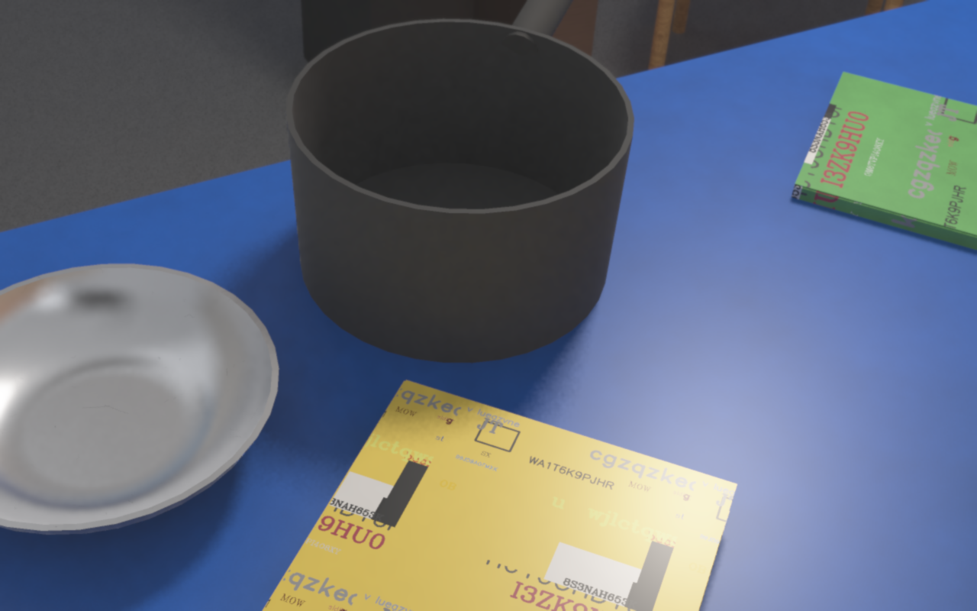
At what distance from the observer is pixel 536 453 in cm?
55.8

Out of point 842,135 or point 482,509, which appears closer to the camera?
point 482,509

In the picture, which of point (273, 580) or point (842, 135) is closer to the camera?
point (273, 580)

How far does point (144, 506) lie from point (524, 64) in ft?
1.026

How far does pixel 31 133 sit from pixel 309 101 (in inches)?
72.17

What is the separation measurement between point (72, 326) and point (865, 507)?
1.245 feet

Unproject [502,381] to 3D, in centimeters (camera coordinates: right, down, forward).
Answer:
(0.7, 3.7, 61.7)

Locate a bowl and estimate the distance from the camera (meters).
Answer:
[124, 394], 0.592 meters

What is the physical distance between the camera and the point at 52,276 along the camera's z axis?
23.85 inches

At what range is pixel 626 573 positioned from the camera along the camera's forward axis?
513 millimetres

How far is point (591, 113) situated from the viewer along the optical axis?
67.3 centimetres

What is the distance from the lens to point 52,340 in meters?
0.605

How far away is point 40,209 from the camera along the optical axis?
2151mm

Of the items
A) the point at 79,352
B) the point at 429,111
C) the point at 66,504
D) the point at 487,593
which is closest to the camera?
the point at 487,593

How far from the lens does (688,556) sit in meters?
0.520

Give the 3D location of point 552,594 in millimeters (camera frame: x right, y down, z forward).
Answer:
(25, 114, 503)

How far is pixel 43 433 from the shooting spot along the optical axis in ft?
1.876

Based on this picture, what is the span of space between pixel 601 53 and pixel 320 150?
2.022 metres
